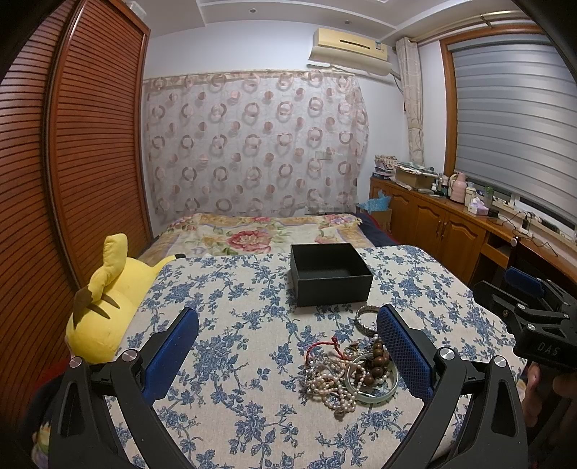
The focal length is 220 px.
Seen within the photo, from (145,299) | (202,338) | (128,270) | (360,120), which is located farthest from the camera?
(360,120)

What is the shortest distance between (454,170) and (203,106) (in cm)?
247.3

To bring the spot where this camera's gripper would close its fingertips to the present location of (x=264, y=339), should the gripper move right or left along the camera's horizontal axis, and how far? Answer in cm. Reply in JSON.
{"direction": "left", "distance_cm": 3.3}

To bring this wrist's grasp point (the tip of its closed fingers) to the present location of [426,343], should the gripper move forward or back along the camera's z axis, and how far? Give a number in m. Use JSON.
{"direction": "back", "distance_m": 0.059}

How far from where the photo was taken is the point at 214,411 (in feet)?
0.620

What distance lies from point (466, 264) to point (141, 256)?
194.6 centimetres

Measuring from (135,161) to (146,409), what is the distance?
54.67 inches

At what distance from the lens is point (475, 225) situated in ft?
3.411

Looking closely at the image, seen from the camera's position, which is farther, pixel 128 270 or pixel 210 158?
pixel 210 158

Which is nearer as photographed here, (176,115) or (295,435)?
(295,435)

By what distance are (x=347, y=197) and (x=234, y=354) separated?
2283 millimetres

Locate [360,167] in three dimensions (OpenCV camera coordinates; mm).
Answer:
(778, -843, 2216)

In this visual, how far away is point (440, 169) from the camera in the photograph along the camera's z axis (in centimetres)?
168.8

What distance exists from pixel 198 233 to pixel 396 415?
130.4 cm

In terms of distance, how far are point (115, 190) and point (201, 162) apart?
125.8cm

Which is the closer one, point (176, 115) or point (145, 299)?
point (145, 299)

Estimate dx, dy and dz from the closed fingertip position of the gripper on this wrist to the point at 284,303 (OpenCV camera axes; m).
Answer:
(-0.006, 0.065, 0.241)

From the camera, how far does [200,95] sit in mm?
1671

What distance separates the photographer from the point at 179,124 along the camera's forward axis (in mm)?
1751

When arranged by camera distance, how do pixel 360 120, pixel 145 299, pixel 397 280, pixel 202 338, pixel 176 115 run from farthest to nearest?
1. pixel 360 120
2. pixel 176 115
3. pixel 397 280
4. pixel 145 299
5. pixel 202 338

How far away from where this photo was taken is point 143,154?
1.787 metres

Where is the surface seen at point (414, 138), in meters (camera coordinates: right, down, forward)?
(1.296, -1.096, 1.820)

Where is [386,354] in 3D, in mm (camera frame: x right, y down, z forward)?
(125, 139, 238)

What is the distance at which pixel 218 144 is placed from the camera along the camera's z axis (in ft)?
6.311

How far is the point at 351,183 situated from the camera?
2265 mm

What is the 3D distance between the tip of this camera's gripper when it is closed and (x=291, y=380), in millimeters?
169

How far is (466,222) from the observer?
3.667 feet
